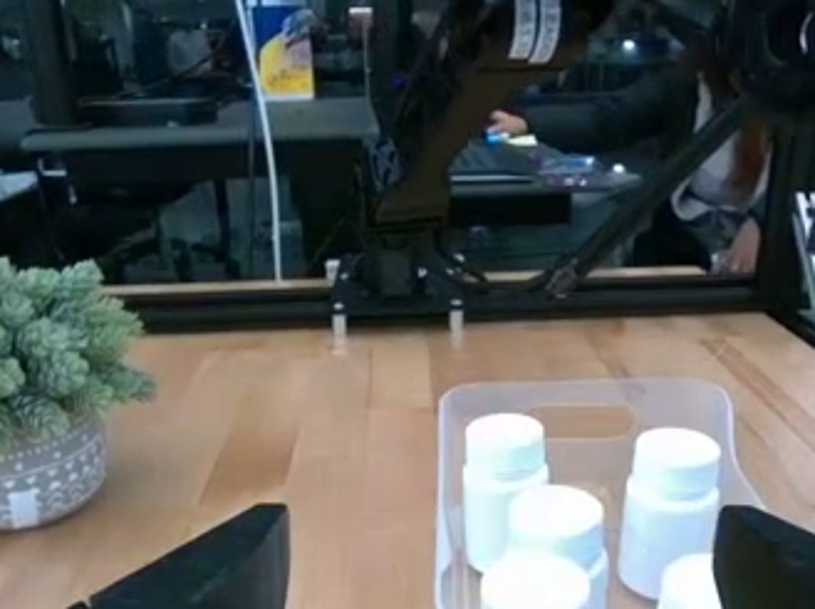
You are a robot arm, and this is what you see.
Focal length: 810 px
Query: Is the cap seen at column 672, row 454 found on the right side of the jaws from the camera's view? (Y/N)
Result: Y.
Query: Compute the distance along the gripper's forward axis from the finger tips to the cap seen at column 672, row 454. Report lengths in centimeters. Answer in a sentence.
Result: The gripper's remaining advance to be level with the cap seen at column 672, row 454 is 22.9 centimetres.
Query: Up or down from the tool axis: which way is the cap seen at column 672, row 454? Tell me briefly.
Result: You'd move down.
